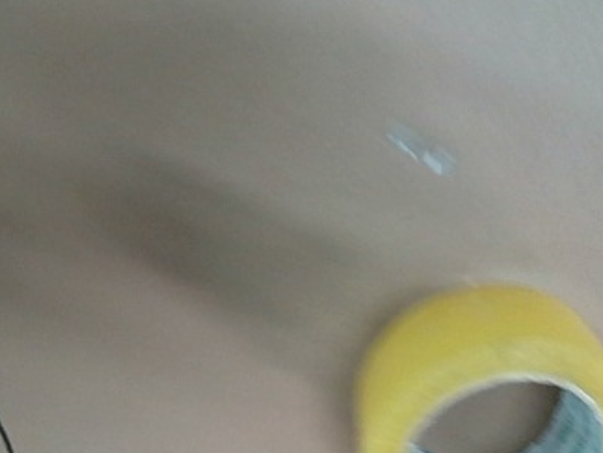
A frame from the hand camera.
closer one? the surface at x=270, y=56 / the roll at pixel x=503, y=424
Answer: the surface at x=270, y=56
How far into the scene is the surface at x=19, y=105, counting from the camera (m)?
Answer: about 0.278 metres
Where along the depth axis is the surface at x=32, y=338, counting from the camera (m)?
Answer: about 0.312 metres
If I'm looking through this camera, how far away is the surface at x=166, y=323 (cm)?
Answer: about 30.9 centimetres
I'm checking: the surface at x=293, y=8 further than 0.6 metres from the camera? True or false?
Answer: false
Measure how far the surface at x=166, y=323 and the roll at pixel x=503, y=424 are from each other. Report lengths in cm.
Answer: about 15.7 centimetres
